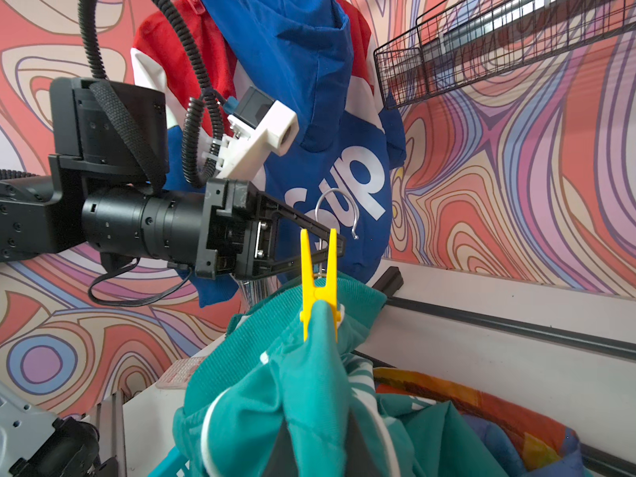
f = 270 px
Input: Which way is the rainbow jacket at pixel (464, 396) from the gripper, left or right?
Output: Confirmed: right.
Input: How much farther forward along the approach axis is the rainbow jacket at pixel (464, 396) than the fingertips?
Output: Estimated 9.1 cm.
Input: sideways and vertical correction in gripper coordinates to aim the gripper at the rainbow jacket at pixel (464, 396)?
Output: Shift 12.9 cm right and 13.3 cm down.
